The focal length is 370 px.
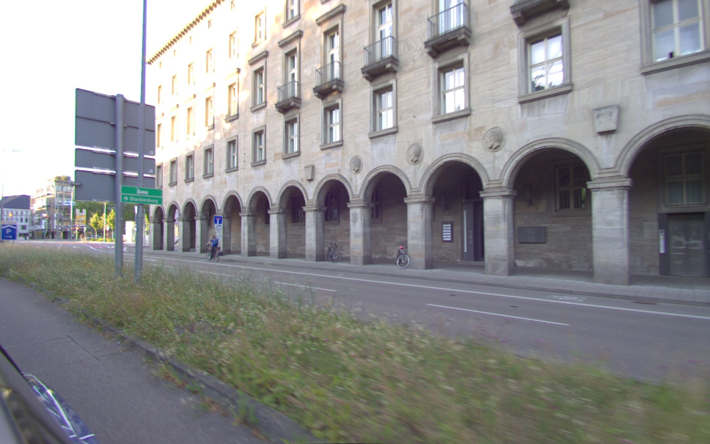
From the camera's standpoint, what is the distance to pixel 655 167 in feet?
45.0

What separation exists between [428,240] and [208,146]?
21924 millimetres

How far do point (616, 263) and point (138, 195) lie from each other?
46.0ft

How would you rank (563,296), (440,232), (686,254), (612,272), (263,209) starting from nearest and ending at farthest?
(563,296)
(612,272)
(686,254)
(440,232)
(263,209)

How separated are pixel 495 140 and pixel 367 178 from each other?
656 cm

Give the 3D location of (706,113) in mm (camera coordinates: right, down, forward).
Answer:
(9940, -2908, 10289)

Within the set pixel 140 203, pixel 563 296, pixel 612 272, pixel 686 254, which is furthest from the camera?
pixel 686 254

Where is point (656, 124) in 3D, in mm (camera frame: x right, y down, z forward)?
(9149, -2801, 11011)

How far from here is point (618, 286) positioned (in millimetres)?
11144

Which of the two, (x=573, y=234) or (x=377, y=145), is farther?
(x=377, y=145)

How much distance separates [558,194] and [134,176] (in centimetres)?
1630

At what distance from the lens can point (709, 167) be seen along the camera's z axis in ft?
41.8

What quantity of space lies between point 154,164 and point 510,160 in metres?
12.3

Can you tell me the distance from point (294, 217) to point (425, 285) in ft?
56.9

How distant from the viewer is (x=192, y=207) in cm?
3415

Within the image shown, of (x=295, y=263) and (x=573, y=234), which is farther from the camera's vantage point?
(x=295, y=263)

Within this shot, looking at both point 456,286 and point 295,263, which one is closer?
point 456,286

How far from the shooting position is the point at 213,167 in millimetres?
30042

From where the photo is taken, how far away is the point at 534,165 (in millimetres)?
16600

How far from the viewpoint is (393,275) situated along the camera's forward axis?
1534cm

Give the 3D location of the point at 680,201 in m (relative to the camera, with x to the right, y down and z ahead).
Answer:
(12.06, -0.67, 13.44)

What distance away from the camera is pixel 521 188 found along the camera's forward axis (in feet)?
55.6

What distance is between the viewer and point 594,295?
33.8 ft
